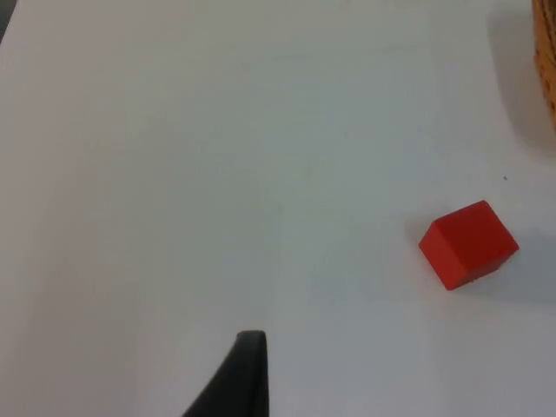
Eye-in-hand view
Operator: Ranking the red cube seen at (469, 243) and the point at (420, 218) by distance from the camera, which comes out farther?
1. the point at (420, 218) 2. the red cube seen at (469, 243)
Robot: 1
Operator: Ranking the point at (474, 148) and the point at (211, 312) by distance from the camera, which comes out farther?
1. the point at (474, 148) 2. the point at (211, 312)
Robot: 1
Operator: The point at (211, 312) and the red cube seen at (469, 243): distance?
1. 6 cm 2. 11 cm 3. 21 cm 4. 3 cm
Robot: 3
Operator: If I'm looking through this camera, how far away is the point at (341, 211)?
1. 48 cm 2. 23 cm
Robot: 1
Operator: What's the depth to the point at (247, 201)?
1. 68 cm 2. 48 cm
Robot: 2
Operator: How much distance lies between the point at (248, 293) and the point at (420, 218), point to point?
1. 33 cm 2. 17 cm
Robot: 2
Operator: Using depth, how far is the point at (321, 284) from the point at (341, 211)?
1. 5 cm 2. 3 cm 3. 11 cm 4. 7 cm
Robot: 4
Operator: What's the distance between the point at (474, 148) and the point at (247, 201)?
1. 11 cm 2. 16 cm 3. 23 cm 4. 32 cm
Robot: 3
